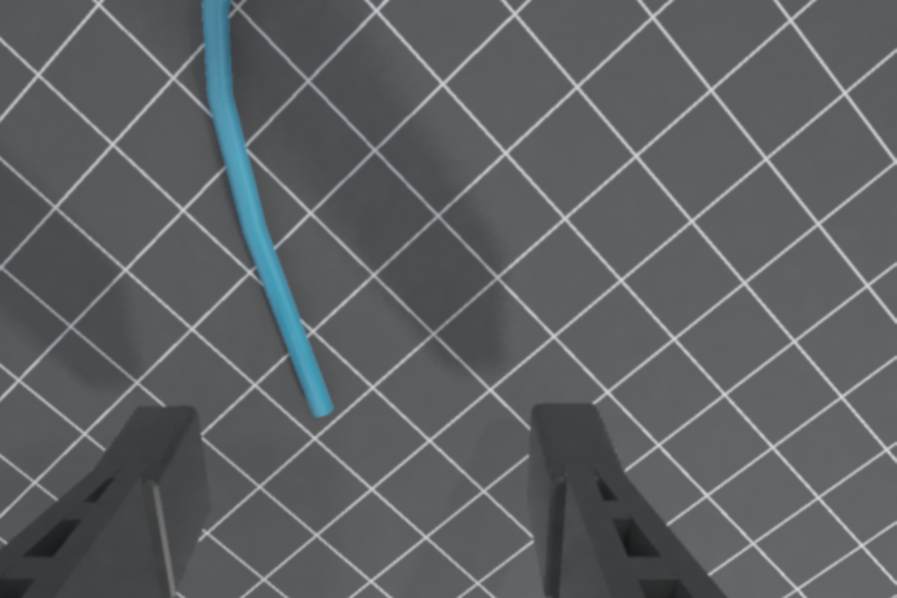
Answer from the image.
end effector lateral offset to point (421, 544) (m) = right by 0.01
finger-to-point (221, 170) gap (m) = 0.05
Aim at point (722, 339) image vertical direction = up
